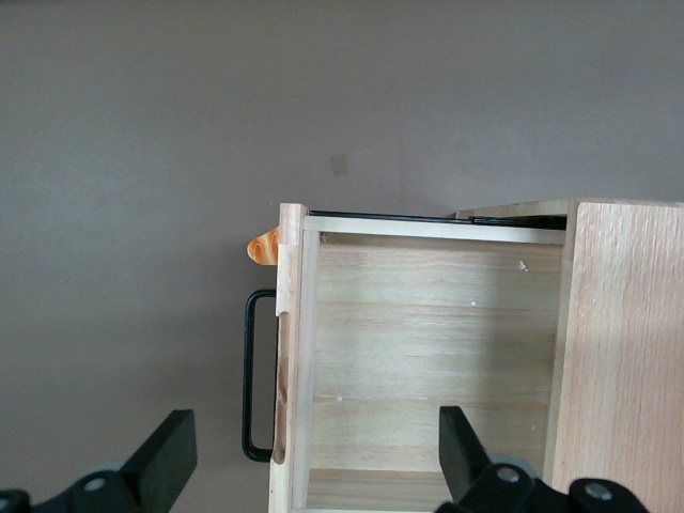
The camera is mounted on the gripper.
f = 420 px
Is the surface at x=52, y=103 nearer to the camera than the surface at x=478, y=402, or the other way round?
The surface at x=478, y=402.
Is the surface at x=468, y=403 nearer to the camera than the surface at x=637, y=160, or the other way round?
The surface at x=468, y=403.
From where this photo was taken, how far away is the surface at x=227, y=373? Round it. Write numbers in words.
Sixty-six centimetres.
